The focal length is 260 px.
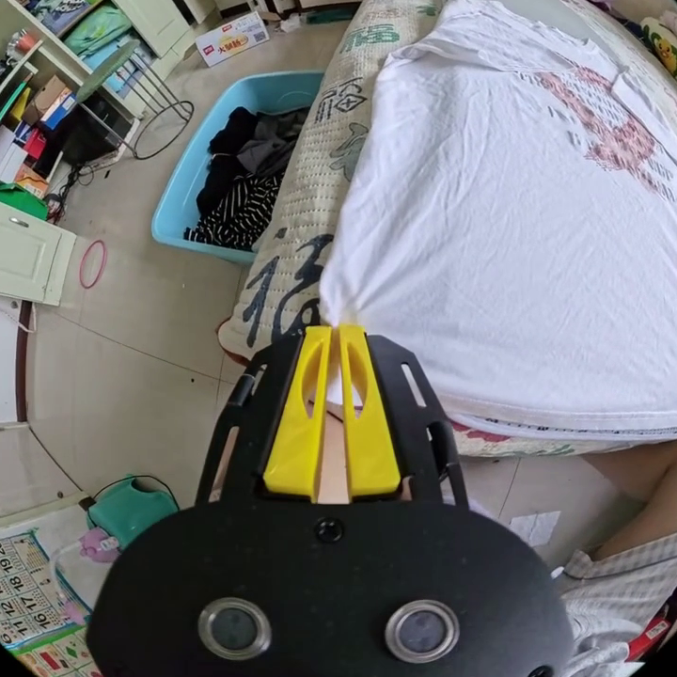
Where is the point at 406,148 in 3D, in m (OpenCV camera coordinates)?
(0.057, -0.157, 0.180)

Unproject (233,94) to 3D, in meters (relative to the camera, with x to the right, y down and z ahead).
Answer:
(-0.283, -0.649, 0.482)

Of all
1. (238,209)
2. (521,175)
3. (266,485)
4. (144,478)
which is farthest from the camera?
(144,478)

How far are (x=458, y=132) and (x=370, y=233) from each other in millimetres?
127

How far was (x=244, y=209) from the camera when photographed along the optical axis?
1.747 ft

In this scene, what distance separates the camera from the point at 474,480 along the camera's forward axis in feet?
1.953

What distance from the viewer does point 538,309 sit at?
0.145 metres

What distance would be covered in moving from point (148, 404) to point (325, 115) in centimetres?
97.8

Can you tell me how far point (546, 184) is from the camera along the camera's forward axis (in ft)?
0.489

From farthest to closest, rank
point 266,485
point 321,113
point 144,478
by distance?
point 144,478 > point 321,113 > point 266,485

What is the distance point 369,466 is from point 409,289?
0.124 metres

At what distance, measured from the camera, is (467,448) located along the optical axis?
0.210 metres

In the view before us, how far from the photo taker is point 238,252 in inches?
16.95

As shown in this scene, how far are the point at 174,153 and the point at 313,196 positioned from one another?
3.744 feet

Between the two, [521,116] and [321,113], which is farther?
[321,113]

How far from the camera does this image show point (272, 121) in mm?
557

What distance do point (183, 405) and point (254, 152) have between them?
0.749 metres

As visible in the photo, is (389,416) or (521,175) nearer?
(389,416)

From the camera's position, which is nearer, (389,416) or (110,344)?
(389,416)

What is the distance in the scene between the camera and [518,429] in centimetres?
16.0

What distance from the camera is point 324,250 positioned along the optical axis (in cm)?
17.9

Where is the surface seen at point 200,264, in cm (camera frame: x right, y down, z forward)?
(-43.6, -22.8, 74.6)

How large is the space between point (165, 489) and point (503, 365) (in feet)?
3.539
